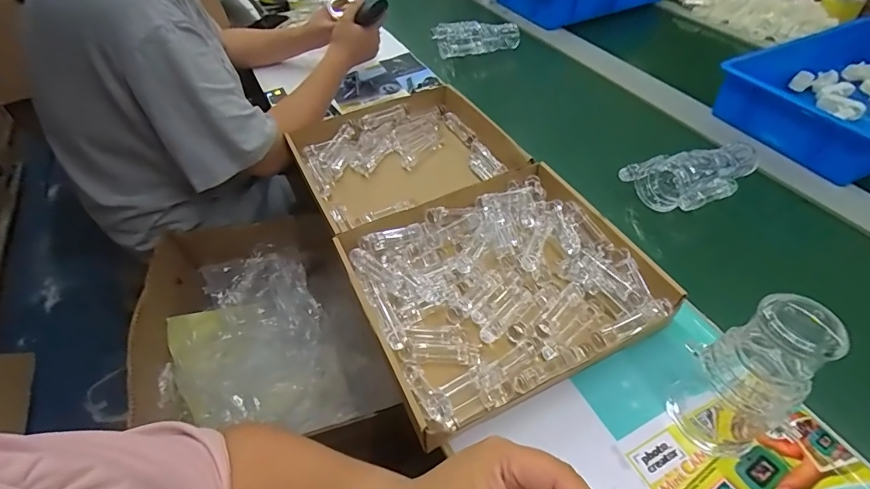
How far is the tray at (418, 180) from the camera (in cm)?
70.7
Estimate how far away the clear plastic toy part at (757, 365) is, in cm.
38.2
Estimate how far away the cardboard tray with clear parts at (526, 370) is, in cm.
53.4
